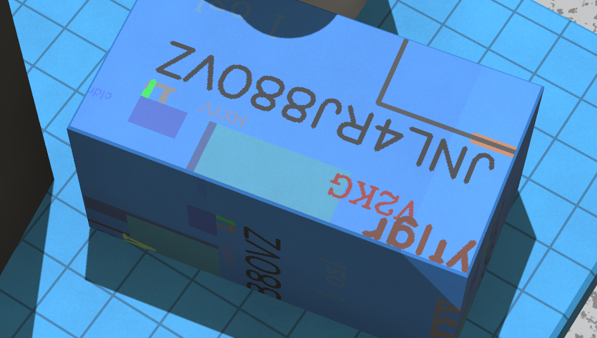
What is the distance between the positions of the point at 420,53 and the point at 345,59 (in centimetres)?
2.3

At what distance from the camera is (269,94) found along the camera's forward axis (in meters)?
0.527

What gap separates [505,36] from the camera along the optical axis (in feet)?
2.029

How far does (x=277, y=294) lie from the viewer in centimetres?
56.7

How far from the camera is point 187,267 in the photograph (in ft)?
1.891

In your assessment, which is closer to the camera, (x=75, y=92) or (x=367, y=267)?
(x=367, y=267)

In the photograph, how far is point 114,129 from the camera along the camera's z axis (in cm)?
52.1

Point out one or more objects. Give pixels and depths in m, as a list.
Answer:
- box [305, 158]: 0.517 m

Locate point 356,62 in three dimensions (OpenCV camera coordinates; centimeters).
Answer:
(1.8, -3.2, 53.2)

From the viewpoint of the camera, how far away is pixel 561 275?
0.576 metres

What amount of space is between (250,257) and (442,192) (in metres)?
0.071

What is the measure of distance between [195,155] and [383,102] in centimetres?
5.9

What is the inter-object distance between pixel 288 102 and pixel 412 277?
2.53 inches

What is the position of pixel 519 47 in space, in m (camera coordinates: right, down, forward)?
(0.078, -0.043, 0.616)

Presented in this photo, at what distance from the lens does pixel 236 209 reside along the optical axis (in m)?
0.523

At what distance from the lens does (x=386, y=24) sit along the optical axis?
620mm

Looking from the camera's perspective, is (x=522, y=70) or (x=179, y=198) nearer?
(x=179, y=198)
